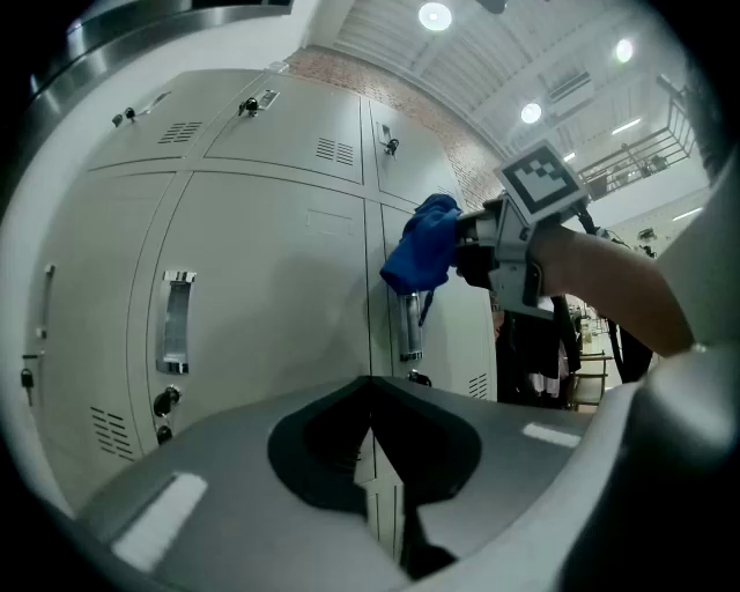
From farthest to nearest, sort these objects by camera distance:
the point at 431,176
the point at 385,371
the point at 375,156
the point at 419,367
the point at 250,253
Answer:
1. the point at 431,176
2. the point at 375,156
3. the point at 419,367
4. the point at 385,371
5. the point at 250,253

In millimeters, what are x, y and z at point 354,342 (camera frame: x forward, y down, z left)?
(208, 60, 20)

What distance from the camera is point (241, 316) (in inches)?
6.25

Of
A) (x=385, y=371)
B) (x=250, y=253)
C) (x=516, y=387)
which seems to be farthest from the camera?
(x=516, y=387)

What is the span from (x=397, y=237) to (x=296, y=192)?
0.552ft

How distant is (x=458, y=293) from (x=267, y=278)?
0.320 m

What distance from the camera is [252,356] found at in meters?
0.156

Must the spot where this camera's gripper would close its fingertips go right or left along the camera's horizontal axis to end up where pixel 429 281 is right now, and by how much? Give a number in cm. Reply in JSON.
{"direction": "right", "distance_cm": 5.9}

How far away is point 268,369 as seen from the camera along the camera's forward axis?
16.0 cm

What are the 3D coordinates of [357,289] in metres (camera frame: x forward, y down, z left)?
(0.226, -0.006, 0.016)

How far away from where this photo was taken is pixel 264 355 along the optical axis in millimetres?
161

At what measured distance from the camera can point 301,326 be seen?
185 millimetres

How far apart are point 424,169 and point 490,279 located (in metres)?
0.372

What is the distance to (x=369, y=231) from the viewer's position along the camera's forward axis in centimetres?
25.4

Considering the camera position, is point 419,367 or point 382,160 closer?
point 419,367

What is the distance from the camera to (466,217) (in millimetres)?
165

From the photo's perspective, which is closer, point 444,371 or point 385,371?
point 385,371

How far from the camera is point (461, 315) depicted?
31.0cm

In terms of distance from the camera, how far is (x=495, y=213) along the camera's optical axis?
14.0cm

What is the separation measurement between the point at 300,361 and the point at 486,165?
395.4cm

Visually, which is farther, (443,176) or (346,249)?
(443,176)

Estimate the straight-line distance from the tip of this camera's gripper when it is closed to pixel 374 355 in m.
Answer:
0.109

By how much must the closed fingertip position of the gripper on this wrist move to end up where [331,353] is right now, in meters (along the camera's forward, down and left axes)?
(0.083, 0.015, 0.053)

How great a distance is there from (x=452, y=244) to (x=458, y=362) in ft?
0.702

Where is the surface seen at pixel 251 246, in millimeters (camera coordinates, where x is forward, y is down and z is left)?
(177, -55, 138)

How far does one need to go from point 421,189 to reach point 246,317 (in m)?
0.403

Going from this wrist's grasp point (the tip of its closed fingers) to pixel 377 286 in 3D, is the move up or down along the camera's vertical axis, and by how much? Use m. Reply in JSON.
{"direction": "up", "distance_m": 0.064}
